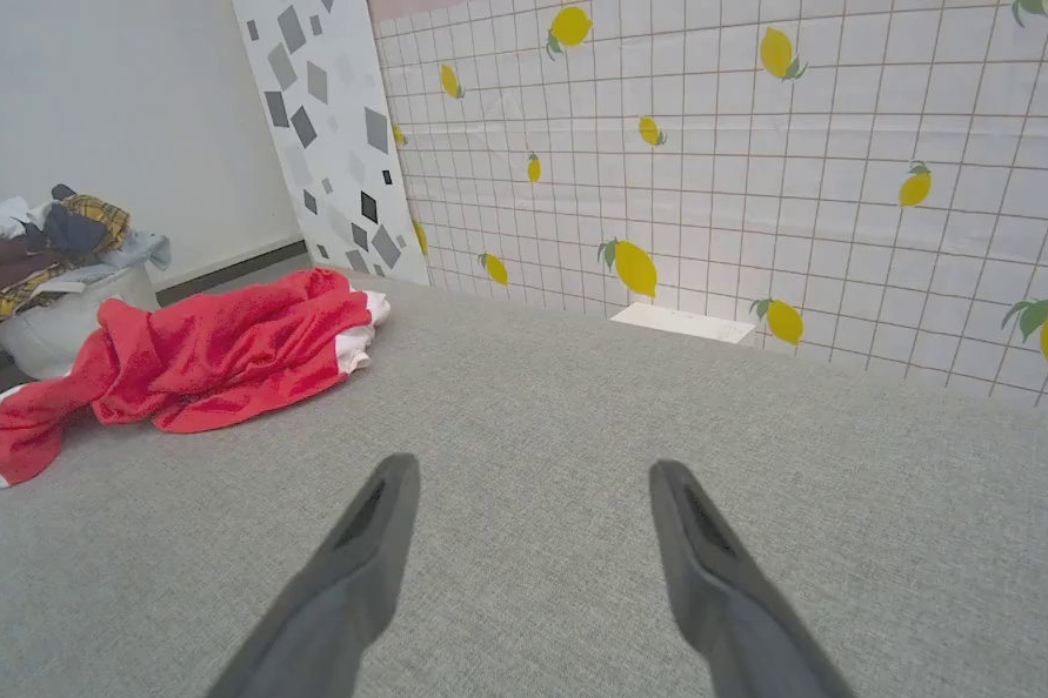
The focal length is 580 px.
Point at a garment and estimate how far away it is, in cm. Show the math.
Position in the image: (195, 354)
Endpoints: (161, 309), (195, 431)
Apparent span = √((195 - 161)² + (431 - 309)²) = 127 px
Real span ≈ 8.2 cm
Distance = focal length · real span / apparent span = 580 · 8.2 / 127 = 37.4 cm
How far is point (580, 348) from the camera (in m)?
0.405
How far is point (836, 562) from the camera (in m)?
0.223
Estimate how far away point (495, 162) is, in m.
0.999
